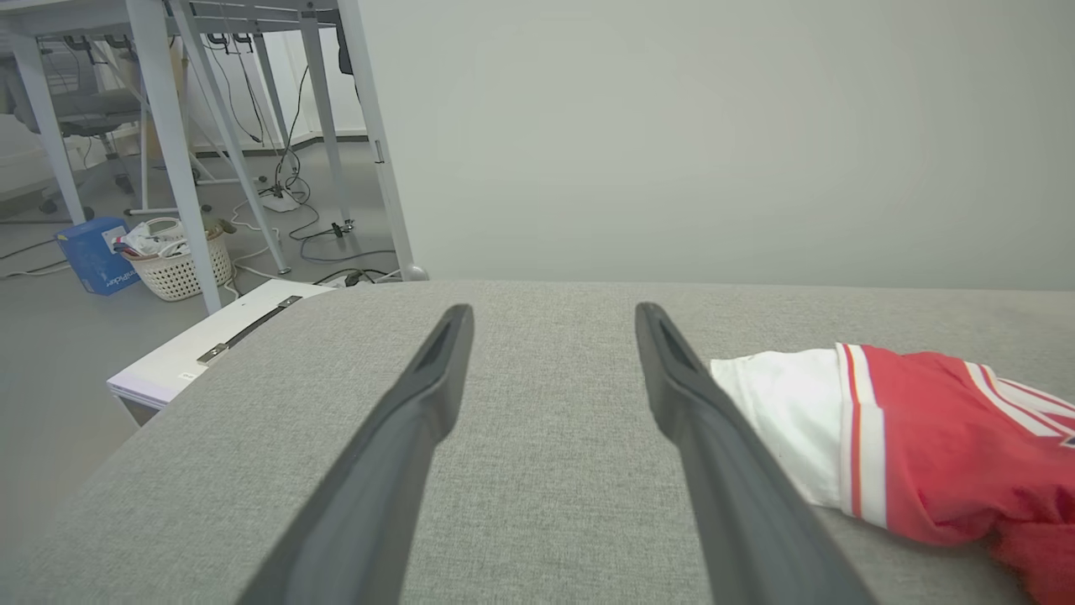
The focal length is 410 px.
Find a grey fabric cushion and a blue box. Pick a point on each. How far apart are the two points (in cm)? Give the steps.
Grey fabric cushion: pixel (537, 471), depth ≈ 22.2 cm
Blue box: pixel (92, 257), depth ≈ 111.3 cm
Difference across the image ≈ 128.5 cm
Depth difference = 111.3 - 22.2 = 89.1 cm
Straight-line distance = √(difference across the image² + depth difference²) = √(128.5² + 89.1²) = 156.4 cm
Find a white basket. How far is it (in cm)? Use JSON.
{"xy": [180, 264], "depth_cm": 107.9}
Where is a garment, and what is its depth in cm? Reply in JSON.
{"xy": [933, 437], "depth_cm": 18.0}
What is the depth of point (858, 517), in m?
0.19
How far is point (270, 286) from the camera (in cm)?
82.6
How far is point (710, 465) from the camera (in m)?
0.07
